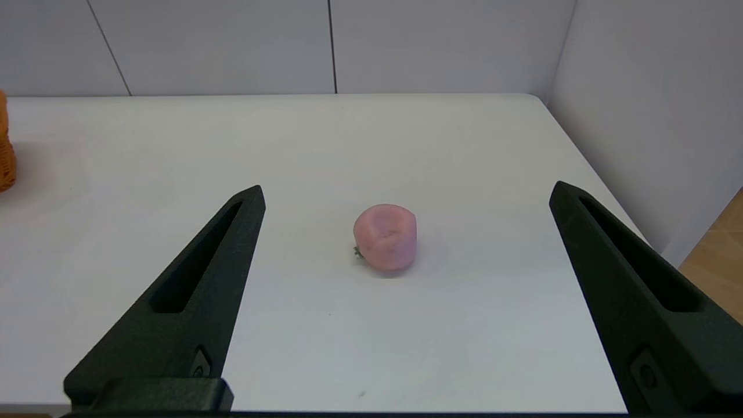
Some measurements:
Question: Would the peach near (385,234) make it through a 0.03 metres-wide passage?
Answer: Nope.

Question: please estimate depth for the wicker basket near (6,176)
Reply in plain English.
Answer: Estimated at 0.492 metres.

Question: The peach near (385,234) from the wicker basket near (6,176), distance? Reply in plain English.
Answer: Straight line: 0.519 metres.

